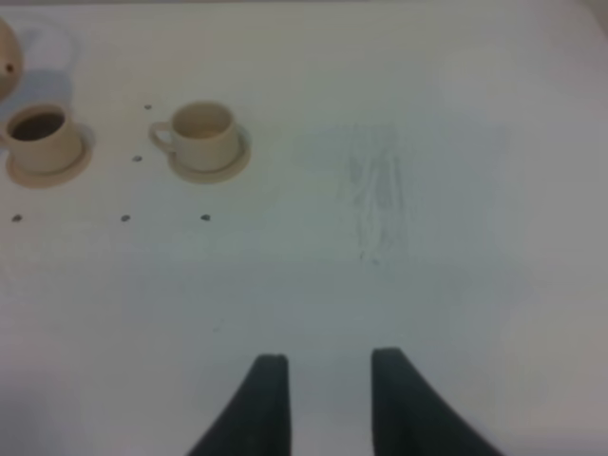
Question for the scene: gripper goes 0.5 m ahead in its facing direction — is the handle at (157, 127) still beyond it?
No.
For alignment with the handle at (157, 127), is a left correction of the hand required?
Yes.
